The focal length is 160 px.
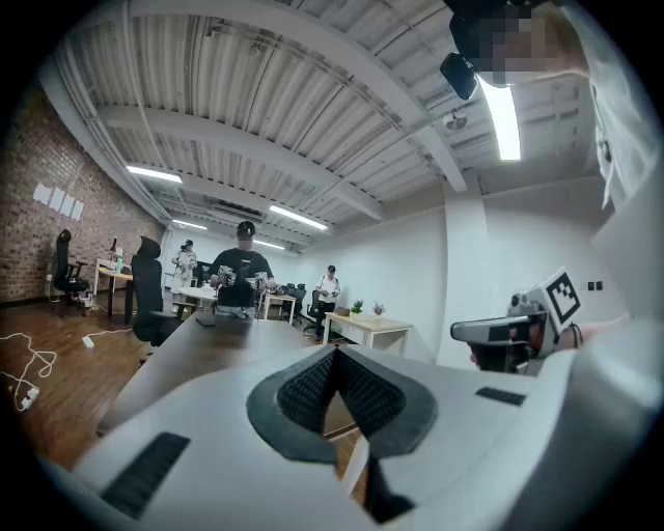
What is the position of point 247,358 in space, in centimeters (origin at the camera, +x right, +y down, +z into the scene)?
(-38.6, 41.1, 58.8)

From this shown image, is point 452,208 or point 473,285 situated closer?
point 473,285

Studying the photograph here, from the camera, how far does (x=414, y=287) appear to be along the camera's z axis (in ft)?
7.762

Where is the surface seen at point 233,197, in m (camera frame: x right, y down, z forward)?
(-2.239, -1.541, 2.995)

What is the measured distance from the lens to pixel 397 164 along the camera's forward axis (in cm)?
199.8

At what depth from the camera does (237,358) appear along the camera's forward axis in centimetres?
56.3

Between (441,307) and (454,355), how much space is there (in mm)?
689

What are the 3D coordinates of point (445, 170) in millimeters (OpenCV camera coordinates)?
(1323, -1142, 1463)

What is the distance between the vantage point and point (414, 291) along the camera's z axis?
7.699 ft

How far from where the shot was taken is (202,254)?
4.752m

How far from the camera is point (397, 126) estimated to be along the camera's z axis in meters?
1.357

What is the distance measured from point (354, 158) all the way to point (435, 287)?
222.0 centimetres

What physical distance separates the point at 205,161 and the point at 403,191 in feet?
12.206

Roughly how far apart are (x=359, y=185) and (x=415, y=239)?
4.505 ft

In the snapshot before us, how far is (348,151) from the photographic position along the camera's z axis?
6.400 ft

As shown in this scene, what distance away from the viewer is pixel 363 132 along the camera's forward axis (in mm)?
1585

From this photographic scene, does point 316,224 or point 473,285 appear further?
point 316,224

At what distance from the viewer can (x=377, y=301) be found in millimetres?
2914

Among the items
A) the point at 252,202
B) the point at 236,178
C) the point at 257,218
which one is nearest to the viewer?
the point at 236,178

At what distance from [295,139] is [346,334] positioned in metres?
3.828

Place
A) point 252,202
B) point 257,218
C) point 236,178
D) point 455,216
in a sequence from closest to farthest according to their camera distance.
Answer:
point 455,216 < point 236,178 < point 252,202 < point 257,218

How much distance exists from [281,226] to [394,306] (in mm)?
4305

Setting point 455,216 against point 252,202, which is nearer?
point 455,216
